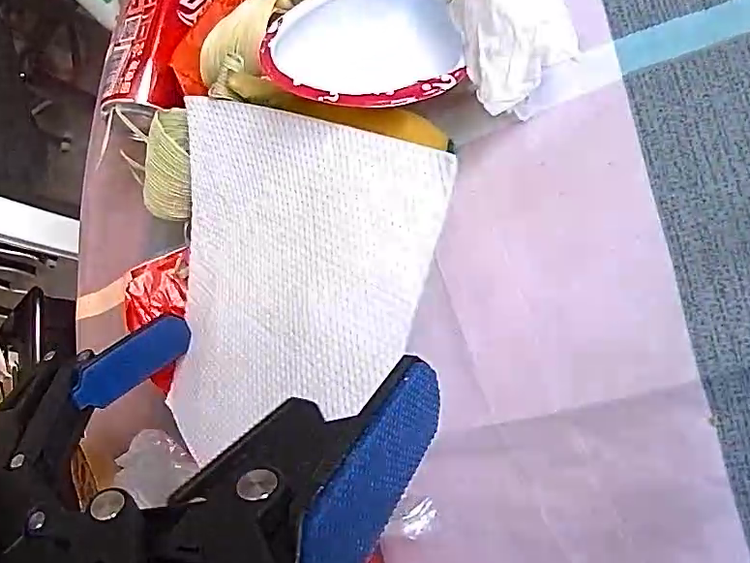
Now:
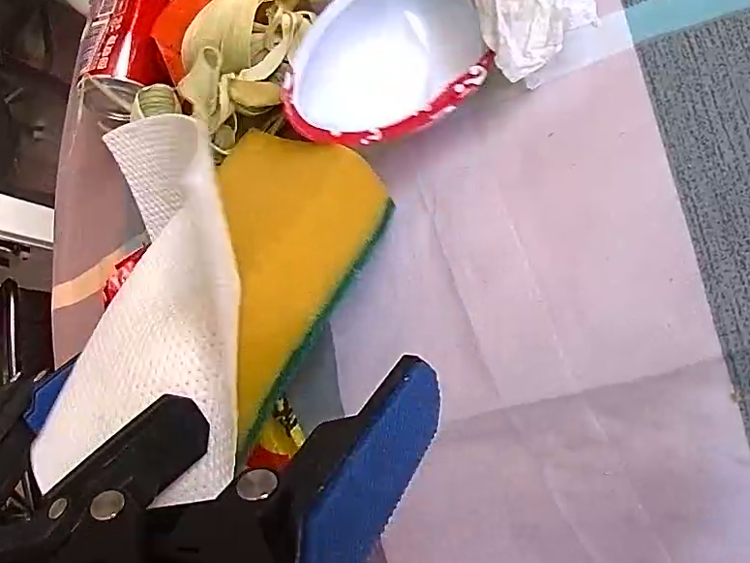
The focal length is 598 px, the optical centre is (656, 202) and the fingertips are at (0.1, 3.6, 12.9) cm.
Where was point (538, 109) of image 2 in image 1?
[530, 139]
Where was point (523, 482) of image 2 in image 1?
[512, 496]
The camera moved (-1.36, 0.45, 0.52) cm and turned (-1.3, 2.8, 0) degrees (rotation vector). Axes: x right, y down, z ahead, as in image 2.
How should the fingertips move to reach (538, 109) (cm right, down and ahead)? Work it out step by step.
Match in image 1: (530, 139)
Lens distortion: small
Without the rotation = (530, 139) rotated by (1.3, -2.8, 0) degrees = (499, 124)
Shift in x = 499 - 538 = -39 px
Pixels from centre = 499 - 656 = -157 px
Depth = (focal length * move right - pixels from centre * move ahead) / shift = (598 * (-1.36) - (-157) * 0.52) / (-39) = (-813.28 - (-81.64)) / (-39) = -731.64 / (-39) = 18.8 cm
Right of the camera = (x - centre x) * depth / focal length = (538 - 656) * 18.8 / 598 = -3.7 cm
Down from the camera = (y - centre y) * depth / focal length = (109 - 202) * 18.8 / 598 = -2.9 cm
From the fingertips = (right, down, depth) - fingertips = (-3.7, -2.9, 18.8) - (0.1, 3.6, 12.9) = (-3.8, -6.5, 5.9) cm
Would the fingertips close on that exact spot? no
